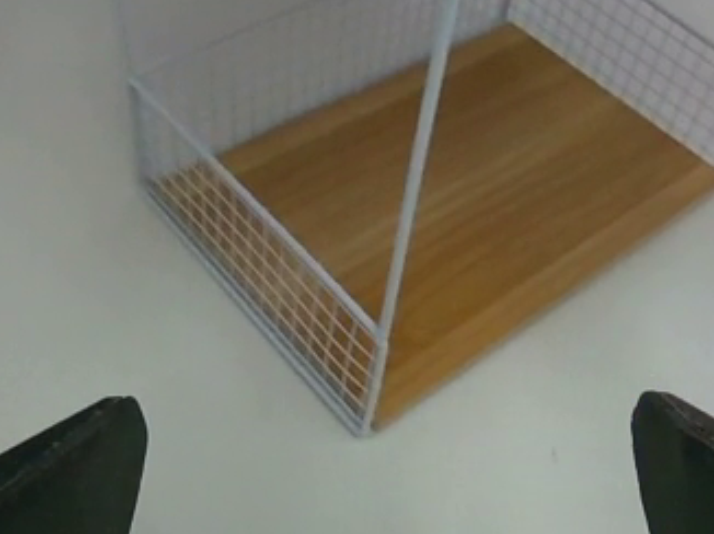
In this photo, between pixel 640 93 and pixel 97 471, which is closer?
pixel 97 471

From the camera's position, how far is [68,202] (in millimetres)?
482

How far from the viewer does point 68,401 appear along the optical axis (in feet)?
1.320

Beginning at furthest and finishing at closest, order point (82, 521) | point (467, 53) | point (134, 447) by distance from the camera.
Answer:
point (467, 53) → point (134, 447) → point (82, 521)

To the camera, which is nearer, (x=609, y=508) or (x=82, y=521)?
(x=82, y=521)

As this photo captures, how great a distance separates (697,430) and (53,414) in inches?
13.39

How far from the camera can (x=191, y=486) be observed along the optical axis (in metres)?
0.381

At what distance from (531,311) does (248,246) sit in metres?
0.151

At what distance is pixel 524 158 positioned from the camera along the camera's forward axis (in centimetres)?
52.0

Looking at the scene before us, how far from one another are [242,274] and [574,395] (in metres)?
0.182

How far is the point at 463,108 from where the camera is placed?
546 millimetres

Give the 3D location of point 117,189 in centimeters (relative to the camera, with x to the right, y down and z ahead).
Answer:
(-13.6, -4.4, 49.2)

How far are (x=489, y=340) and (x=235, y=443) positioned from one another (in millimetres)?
137

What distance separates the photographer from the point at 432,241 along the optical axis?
0.470m

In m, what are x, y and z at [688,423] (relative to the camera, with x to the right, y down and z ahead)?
(0.048, 0.023, 0.121)

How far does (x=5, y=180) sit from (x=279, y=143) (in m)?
0.156

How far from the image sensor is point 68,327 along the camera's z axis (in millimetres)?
429

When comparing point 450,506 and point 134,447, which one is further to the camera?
point 450,506

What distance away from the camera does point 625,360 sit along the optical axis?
0.447 m

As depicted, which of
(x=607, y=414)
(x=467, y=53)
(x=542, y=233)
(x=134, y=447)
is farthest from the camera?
(x=467, y=53)

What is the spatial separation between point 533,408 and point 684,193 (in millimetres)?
185

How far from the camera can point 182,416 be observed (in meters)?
0.403

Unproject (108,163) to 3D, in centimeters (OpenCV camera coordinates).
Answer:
(-14.4, -6.0, 50.4)
